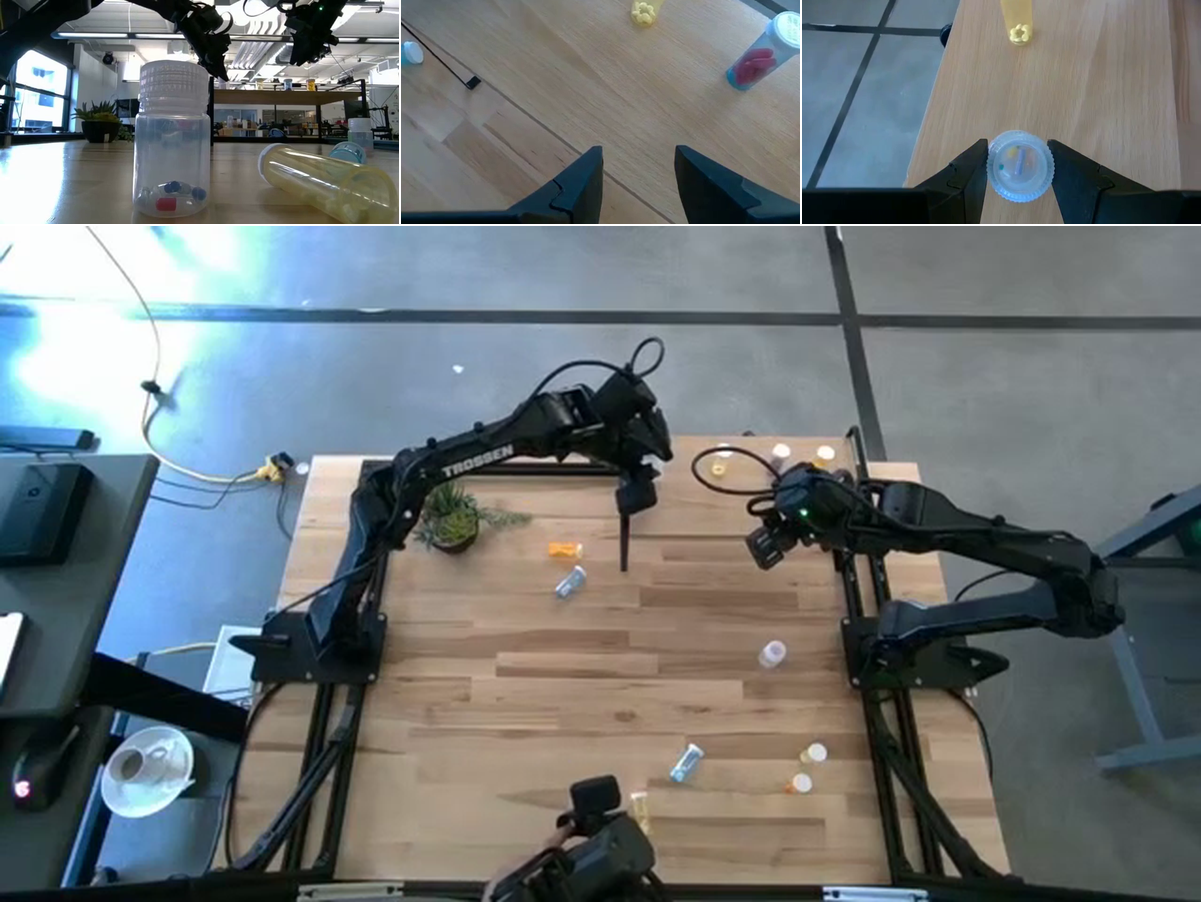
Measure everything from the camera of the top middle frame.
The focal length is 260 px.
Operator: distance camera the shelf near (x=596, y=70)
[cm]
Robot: approx. 20.0 cm
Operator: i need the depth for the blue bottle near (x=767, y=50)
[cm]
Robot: approx. 15.6 cm
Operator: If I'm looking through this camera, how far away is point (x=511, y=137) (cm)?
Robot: approx. 33.0 cm
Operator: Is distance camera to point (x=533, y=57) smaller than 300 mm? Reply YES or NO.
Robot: YES
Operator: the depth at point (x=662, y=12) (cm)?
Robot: approx. 22.1 cm
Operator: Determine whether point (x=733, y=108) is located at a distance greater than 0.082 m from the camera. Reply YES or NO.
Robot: YES
